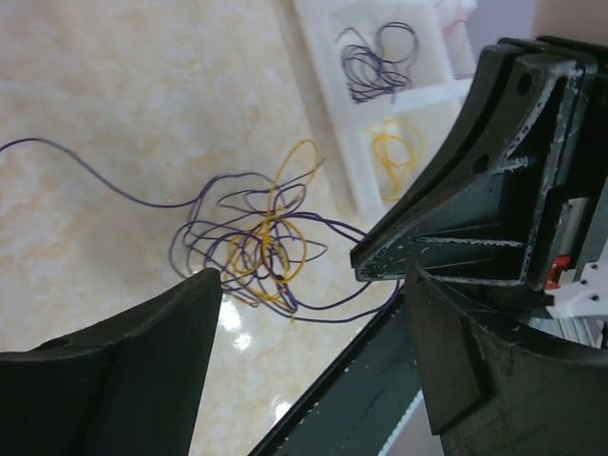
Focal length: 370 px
The estimated depth of the point at (52, 343) from the camera is 7 centimeters.
The estimated depth of the point at (200, 390) from the camera is 12 centimeters.
The estimated depth of the point at (332, 255) from the camera is 43 centimeters.
The estimated depth of the point at (344, 283) from the camera is 44 centimeters.
The estimated depth of the point at (289, 28) from the camera is 42 centimeters.
